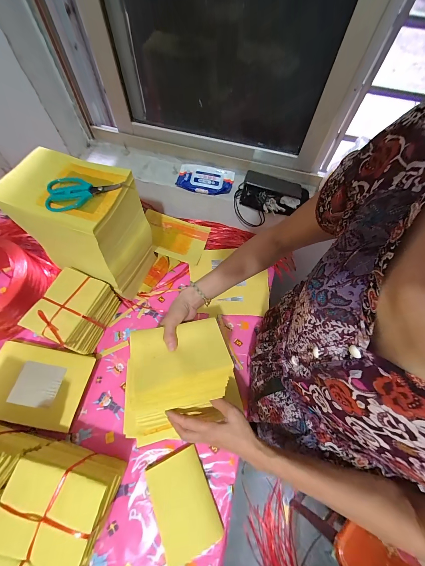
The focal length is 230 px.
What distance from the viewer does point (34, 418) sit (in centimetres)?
51.5

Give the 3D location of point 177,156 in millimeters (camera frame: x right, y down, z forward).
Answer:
(-112, -401, 732)

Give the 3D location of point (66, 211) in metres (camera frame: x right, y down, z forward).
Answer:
(-0.284, -0.140, 0.451)

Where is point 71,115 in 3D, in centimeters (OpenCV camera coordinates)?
(-44.5, -52.9, 73.2)

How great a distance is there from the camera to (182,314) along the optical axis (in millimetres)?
446

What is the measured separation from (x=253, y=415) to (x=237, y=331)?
21.0 centimetres

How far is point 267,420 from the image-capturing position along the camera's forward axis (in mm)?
472

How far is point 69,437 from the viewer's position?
0.530 m

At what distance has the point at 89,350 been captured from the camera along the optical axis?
604 mm

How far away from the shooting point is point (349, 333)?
0.238 metres

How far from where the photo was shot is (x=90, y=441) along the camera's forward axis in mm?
531

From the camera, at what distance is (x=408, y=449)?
0.188 m

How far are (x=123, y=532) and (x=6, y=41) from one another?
1.100 meters

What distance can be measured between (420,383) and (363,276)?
0.317 feet

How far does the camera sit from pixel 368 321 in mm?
217

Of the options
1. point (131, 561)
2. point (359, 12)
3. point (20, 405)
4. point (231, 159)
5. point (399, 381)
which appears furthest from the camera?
point (231, 159)

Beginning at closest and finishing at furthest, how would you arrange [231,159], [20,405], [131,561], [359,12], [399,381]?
1. [399,381]
2. [359,12]
3. [131,561]
4. [20,405]
5. [231,159]

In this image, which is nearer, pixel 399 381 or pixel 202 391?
pixel 399 381

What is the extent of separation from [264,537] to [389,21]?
5.490 feet

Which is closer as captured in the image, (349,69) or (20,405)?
(349,69)

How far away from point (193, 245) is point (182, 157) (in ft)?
0.911

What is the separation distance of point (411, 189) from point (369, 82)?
0.557 m

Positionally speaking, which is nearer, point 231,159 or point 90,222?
point 90,222
